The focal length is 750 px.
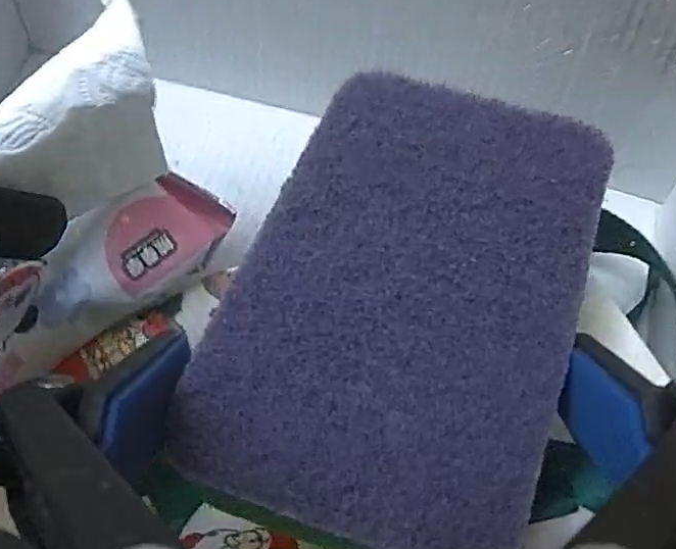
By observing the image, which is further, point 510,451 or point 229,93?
point 229,93

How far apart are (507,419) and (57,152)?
0.413ft

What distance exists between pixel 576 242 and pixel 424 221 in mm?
28

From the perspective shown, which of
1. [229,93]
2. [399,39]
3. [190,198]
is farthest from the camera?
[229,93]

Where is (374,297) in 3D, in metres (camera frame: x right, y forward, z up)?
(0.006, 0.134, -0.004)

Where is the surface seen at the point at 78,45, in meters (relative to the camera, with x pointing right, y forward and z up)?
(-0.066, 0.178, 0.056)

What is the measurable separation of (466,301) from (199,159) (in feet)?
0.568

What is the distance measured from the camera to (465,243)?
0.448 feet

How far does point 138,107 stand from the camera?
18.6 centimetres

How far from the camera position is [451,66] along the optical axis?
0.248 metres

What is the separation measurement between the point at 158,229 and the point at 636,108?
0.522ft

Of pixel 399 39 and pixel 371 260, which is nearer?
pixel 371 260

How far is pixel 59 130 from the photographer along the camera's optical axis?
177mm

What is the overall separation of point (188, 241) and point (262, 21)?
0.284 feet

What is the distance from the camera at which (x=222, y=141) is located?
285 mm

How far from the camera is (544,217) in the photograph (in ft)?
0.451

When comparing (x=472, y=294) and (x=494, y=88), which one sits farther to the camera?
(x=494, y=88)

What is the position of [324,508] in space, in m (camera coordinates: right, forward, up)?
(-0.003, 0.122, -0.039)

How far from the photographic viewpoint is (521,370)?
0.420 ft

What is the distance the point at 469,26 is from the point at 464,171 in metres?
0.109

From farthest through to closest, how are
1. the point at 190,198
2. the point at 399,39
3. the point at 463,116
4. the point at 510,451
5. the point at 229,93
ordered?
1. the point at 229,93
2. the point at 399,39
3. the point at 190,198
4. the point at 463,116
5. the point at 510,451

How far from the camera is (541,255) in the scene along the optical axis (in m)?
0.135

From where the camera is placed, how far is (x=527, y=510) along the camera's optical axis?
0.120 metres
